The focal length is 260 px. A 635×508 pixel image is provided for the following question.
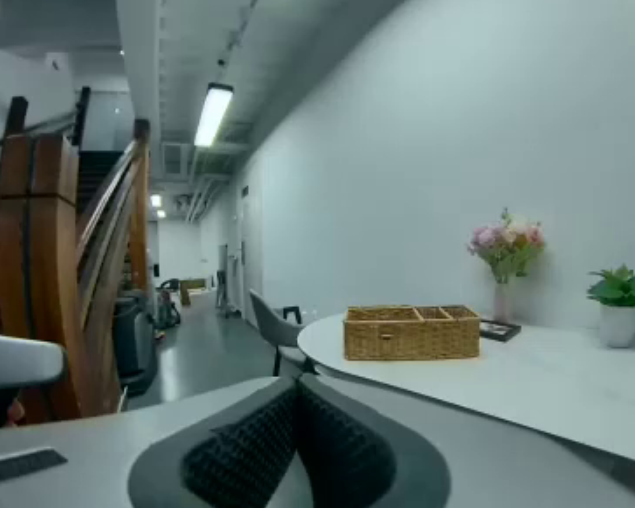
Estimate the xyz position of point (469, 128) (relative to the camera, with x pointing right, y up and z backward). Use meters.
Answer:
(0.574, 0.460, -0.873)

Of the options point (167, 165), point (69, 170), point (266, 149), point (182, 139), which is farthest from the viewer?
point (167, 165)

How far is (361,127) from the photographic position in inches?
55.76

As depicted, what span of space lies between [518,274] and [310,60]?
82.61 inches

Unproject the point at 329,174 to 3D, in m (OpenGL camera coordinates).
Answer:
(0.085, 0.529, -1.725)

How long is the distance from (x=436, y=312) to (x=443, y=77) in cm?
93.6

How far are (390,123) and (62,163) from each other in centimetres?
131.5

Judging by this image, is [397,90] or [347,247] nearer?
[397,90]

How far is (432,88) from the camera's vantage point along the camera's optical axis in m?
0.984

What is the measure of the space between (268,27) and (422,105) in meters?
1.488

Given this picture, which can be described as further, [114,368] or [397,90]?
[114,368]

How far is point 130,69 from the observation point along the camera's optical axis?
5.041 ft

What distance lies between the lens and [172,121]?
2907mm

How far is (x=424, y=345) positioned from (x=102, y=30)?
594.7 centimetres

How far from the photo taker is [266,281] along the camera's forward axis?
2915 mm

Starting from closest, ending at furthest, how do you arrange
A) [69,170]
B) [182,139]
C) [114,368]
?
[69,170] < [114,368] < [182,139]

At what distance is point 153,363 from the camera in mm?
1999

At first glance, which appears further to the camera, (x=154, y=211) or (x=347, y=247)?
(x=154, y=211)

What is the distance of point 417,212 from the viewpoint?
3.699 ft

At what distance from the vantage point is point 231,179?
13.993ft

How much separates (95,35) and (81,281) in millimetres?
5227

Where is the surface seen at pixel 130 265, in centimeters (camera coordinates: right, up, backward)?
(-187.8, -12.4, -231.0)

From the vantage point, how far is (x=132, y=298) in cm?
174.8
